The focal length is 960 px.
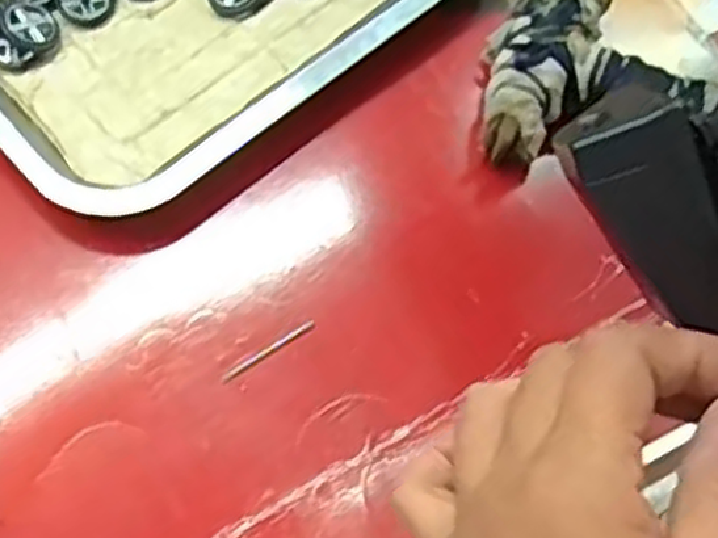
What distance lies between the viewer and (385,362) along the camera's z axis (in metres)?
0.395

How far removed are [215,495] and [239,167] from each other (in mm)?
149

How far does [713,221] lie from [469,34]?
0.737ft

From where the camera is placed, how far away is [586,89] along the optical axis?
43.7 cm

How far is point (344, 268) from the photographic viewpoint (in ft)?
1.343

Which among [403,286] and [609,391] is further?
[403,286]

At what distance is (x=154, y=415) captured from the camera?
0.372m

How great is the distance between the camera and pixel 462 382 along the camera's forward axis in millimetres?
392

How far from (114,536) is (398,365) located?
0.132 metres

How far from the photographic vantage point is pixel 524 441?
0.866ft

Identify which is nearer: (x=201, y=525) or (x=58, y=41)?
(x=201, y=525)

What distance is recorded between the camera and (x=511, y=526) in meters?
0.253

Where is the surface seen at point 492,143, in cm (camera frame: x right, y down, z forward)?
(5.7, -5.3, 42.7)

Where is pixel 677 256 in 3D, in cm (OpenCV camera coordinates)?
(8.9, -0.3, 28.1)

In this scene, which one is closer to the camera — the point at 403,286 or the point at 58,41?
the point at 403,286

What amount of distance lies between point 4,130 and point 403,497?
0.237 metres

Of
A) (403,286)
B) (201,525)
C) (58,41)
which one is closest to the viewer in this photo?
(201,525)

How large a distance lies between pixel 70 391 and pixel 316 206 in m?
0.133

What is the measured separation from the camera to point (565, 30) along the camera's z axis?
1.428 feet

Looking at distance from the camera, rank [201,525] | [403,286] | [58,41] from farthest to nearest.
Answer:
[58,41] → [403,286] → [201,525]

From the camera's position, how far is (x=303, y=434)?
0.375 meters

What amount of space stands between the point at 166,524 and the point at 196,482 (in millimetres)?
20

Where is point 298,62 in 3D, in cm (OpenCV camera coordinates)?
(-2.9, -9.5, 45.5)
